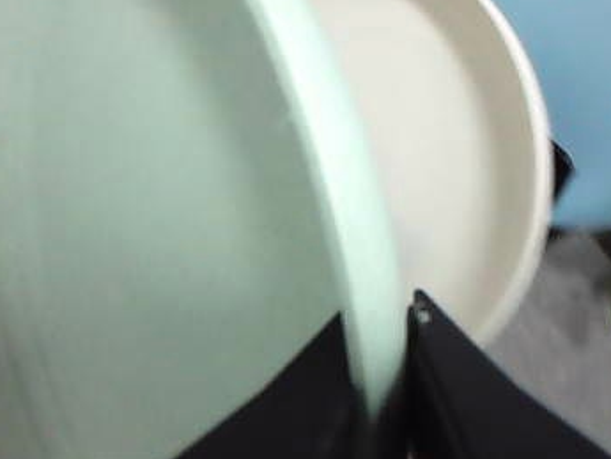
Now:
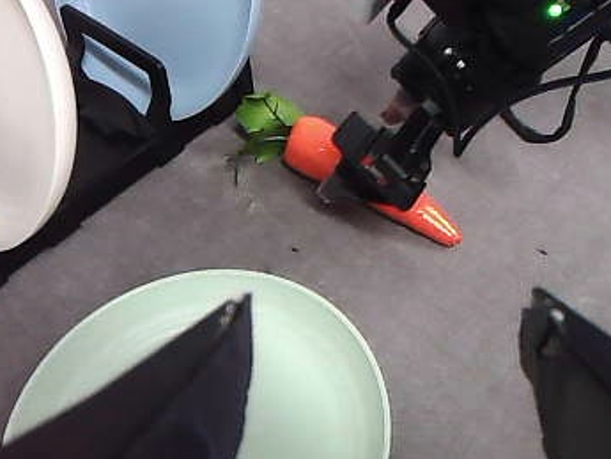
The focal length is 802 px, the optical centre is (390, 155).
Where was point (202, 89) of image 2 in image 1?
[600, 197]
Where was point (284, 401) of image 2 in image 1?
out of view
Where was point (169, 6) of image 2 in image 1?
[571, 76]
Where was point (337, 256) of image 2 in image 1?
out of view
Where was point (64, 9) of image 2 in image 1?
hidden
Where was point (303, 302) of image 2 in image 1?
out of view
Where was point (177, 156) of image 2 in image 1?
hidden
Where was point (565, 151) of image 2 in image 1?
out of view
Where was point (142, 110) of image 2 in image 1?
hidden
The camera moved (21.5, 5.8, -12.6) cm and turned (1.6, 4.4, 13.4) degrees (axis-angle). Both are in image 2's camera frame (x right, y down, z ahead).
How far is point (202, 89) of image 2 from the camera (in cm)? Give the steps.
In image 1: (600, 197)
Lens distortion: small
Corrected for the turn = (600, 197) rotated by (-1.6, -4.4, -13.4) degrees = (543, 176)
Shift in x = 543 - 202 = 341 px
Pixels from centre = 543 - 390 = 153 px
Depth = (focal length * move right - pixels from centre * move ahead) / shift = (802 * 21.5 - 153 * (-12.6)) / 341 = (17243 - (-1927.8)) / 341 = 19170.8 / 341 = 56.2 cm
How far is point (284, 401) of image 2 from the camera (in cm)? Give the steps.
In image 1: out of view, so can't triangulate
Estimated depth ~ 45.7 cm
